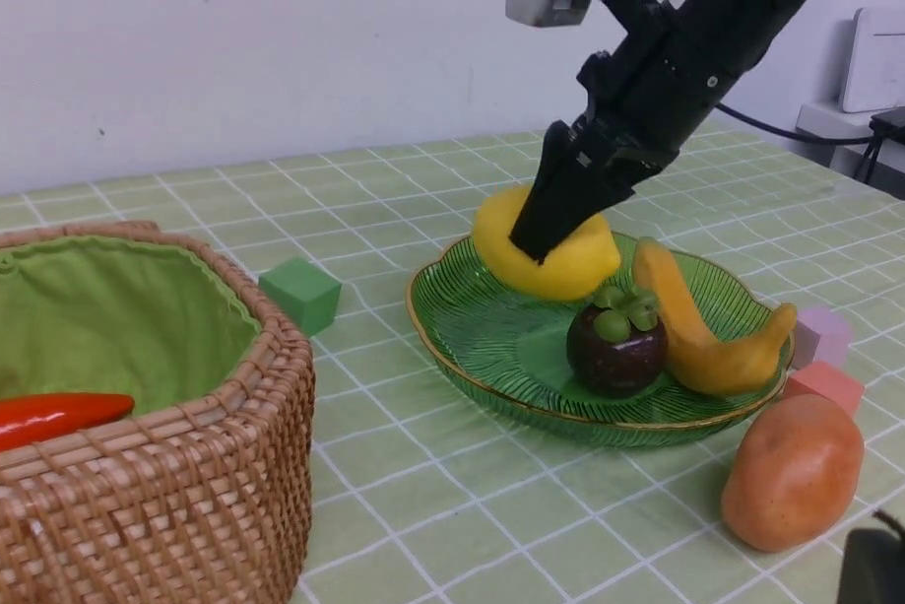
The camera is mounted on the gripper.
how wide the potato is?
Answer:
6.0 centimetres
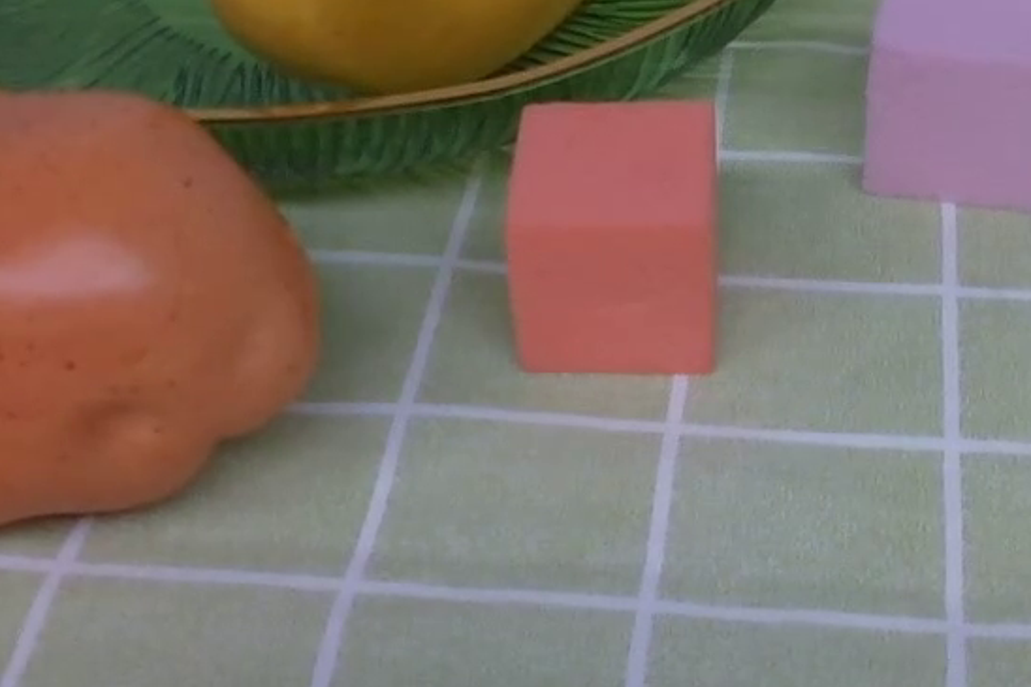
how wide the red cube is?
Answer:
3.5 centimetres
